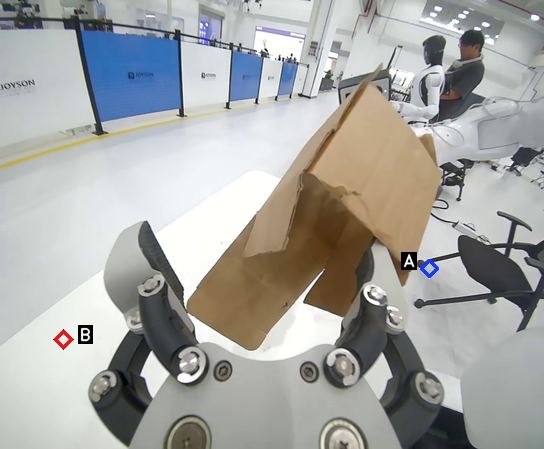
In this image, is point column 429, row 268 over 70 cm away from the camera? yep
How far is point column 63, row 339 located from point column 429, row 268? In the real scene, point column 63, row 339 and point column 429, row 268 are separated by 214.9 cm, point to point.
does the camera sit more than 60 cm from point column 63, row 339 nope
